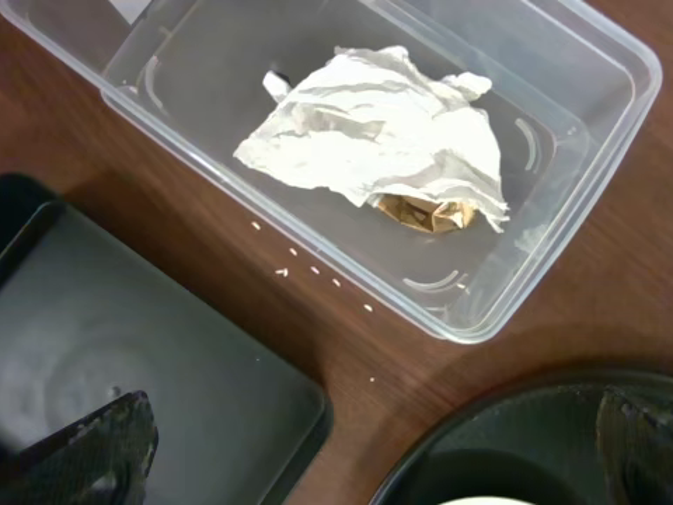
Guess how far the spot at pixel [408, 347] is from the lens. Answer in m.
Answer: 0.317 meters
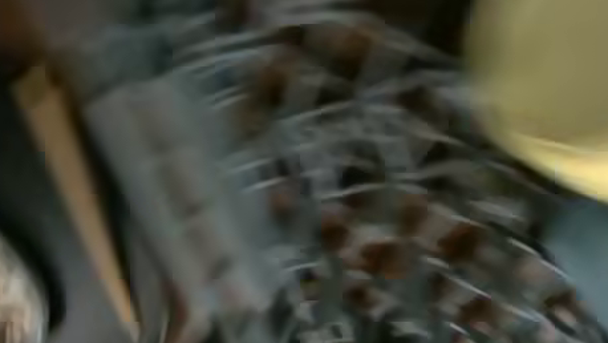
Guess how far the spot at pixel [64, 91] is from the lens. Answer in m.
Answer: 0.337 meters
